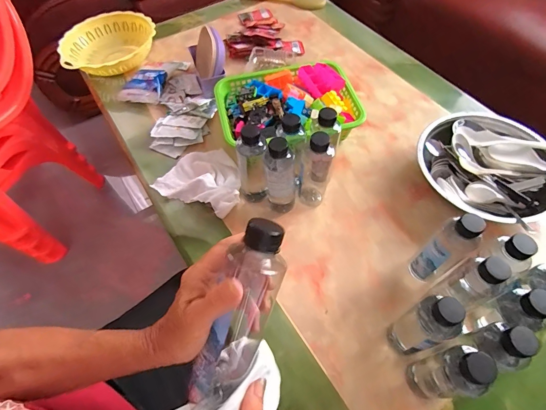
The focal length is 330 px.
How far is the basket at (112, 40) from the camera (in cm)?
90.0
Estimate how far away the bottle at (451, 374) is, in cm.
41.7
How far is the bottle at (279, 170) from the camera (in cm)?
59.1
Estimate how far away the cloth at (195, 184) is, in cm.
67.7
